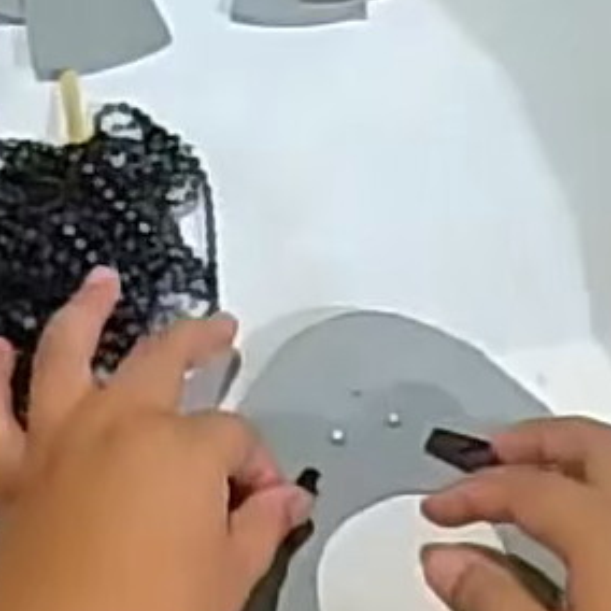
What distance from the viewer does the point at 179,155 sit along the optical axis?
1.700 feet

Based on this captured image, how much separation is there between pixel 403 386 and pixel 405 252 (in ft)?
0.172

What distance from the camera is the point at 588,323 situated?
1.647 ft

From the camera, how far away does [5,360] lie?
1.473 feet

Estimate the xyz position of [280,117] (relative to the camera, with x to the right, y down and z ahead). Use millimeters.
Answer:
(-9, -69, 530)

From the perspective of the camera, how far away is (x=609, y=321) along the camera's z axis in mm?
503

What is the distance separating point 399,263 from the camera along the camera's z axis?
514mm

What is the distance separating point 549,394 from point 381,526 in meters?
0.071

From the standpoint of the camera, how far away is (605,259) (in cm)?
51.1

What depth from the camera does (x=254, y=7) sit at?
1.776 feet

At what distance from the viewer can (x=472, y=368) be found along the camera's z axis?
0.492 metres

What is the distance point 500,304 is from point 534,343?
0.018 meters

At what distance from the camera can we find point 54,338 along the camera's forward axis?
438 millimetres

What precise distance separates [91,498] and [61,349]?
53mm

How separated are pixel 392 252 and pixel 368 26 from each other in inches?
3.53

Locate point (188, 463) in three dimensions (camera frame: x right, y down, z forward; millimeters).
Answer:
(-34, 45, 420)

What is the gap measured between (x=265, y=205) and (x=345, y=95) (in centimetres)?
5.3

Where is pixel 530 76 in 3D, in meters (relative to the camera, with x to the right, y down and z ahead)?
(0.082, -0.084, 0.534)
